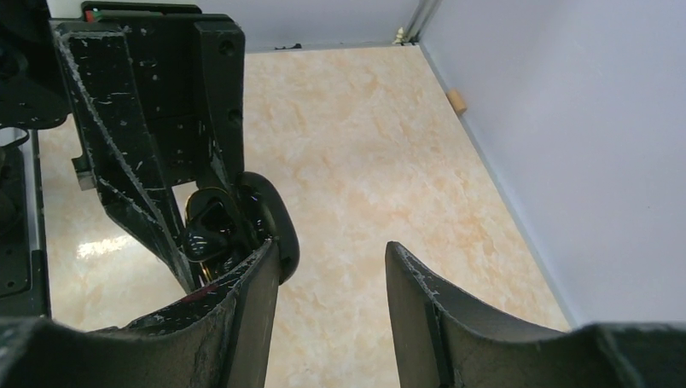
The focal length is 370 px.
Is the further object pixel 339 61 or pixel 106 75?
pixel 339 61

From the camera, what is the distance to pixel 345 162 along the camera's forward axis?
62.7cm

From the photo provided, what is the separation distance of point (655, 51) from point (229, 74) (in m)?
0.552

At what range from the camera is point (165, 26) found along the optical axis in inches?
6.35

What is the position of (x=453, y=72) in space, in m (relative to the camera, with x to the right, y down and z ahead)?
(0.236, -0.260, 0.787)

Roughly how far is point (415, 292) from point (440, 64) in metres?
0.810

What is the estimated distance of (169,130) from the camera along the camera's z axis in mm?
192

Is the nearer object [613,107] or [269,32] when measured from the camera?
[613,107]

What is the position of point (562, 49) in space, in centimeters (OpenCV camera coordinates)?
(34.2, -22.6, 57.2)

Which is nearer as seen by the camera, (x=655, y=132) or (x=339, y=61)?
(x=655, y=132)

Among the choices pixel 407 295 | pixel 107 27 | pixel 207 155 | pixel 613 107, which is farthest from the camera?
pixel 613 107

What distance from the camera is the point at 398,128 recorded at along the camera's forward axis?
2.278 feet

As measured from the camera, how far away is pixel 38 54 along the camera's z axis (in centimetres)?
22.1

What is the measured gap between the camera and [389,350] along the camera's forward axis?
0.509 m

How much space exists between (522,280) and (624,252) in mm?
151

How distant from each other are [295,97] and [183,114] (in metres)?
0.486

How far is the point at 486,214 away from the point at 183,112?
587mm

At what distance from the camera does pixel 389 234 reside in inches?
23.18

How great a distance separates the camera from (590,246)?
0.587m

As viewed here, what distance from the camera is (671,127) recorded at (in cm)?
46.6

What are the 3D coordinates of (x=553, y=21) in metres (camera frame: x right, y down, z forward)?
(0.330, -0.270, 0.577)

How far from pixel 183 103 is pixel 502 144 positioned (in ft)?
2.139

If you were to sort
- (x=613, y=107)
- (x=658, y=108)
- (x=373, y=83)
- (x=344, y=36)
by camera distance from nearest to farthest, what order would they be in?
(x=658, y=108) < (x=613, y=107) < (x=373, y=83) < (x=344, y=36)
